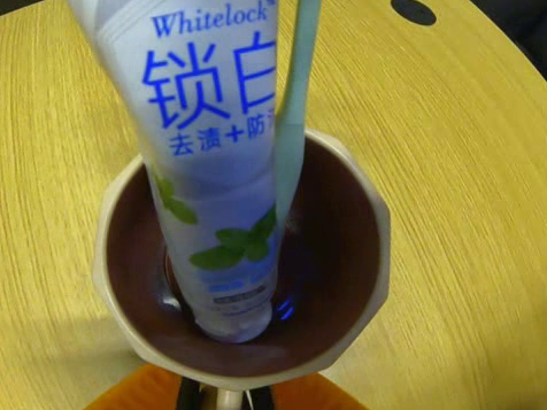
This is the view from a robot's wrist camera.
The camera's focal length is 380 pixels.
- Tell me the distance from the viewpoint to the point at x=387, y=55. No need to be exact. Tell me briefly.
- The depth is 330 mm.
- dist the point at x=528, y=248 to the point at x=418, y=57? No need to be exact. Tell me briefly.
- Looks like 246 mm.
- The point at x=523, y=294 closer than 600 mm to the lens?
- Yes
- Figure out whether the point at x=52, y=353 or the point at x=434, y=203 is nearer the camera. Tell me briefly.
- The point at x=52, y=353 is nearer the lens.
